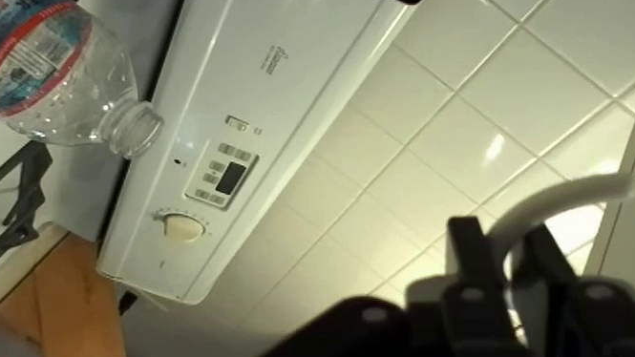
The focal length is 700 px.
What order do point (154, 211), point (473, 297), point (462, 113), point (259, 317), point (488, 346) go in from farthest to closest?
point (259, 317)
point (154, 211)
point (462, 113)
point (473, 297)
point (488, 346)

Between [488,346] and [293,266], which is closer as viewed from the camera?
[488,346]

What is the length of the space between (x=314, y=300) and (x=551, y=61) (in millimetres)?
609

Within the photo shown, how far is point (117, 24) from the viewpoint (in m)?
0.721

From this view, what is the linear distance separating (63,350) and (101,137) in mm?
921

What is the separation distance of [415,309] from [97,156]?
0.857m

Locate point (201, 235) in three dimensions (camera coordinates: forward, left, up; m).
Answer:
(0.923, 0.149, -0.073)

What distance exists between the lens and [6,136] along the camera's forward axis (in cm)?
78.3

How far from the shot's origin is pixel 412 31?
0.670 meters

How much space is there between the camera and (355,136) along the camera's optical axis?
80.4 centimetres

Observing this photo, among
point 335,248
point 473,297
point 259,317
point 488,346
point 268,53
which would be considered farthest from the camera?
point 259,317

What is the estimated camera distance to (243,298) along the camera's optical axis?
120.2 centimetres

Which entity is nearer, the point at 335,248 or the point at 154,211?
the point at 154,211

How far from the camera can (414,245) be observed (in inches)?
35.46

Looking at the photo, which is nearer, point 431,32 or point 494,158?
point 431,32

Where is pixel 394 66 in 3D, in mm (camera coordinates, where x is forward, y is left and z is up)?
(707, -79, 114)

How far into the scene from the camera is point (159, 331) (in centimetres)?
146.4

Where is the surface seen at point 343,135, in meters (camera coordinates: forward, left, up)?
(0.813, -0.031, 0.051)

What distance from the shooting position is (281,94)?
2.188 ft

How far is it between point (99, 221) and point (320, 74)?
1.832 feet

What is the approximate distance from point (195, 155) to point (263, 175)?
0.251ft

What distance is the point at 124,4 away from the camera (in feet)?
2.289

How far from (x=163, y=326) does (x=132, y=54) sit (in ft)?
2.686
